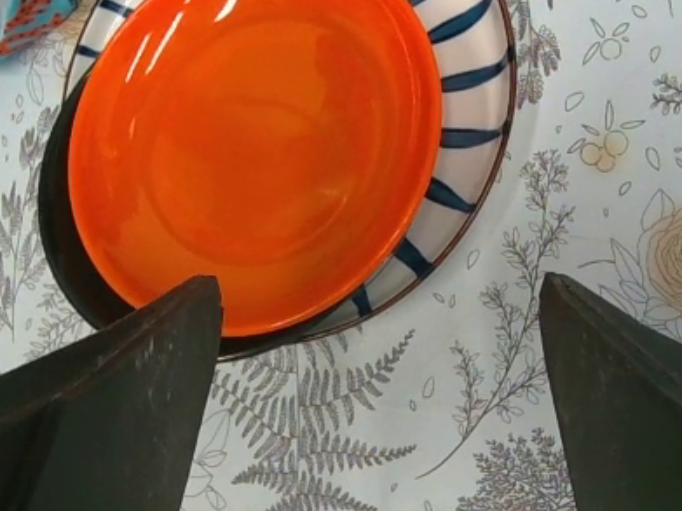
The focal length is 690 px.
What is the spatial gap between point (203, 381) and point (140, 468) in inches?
1.34

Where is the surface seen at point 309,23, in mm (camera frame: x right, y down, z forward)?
(-12, -90, 260)

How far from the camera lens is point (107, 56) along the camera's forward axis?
0.275m

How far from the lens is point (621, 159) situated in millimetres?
245

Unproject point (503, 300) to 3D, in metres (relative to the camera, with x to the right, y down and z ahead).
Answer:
(0.061, 0.017, 0.256)

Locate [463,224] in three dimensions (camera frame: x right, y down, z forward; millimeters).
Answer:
(43, -11, 241)

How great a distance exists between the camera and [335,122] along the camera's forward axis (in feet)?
0.835

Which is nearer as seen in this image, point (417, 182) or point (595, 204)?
point (417, 182)

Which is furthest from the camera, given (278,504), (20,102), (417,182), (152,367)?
(20,102)

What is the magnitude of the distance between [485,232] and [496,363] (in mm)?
49

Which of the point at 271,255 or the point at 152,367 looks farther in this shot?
the point at 271,255

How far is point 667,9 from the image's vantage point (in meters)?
0.243

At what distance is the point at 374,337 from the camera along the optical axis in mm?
272

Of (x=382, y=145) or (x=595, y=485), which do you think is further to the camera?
(x=382, y=145)

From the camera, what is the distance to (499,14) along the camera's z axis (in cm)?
25.2

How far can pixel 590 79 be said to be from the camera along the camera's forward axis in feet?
0.823

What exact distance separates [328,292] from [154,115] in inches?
4.31

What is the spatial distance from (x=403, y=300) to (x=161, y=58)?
0.455ft

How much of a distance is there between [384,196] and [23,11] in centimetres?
20.5

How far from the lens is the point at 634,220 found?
242mm

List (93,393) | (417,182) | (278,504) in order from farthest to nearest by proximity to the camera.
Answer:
(278,504) → (417,182) → (93,393)

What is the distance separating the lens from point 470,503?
10.01 inches

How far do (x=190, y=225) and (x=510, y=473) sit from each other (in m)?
0.150
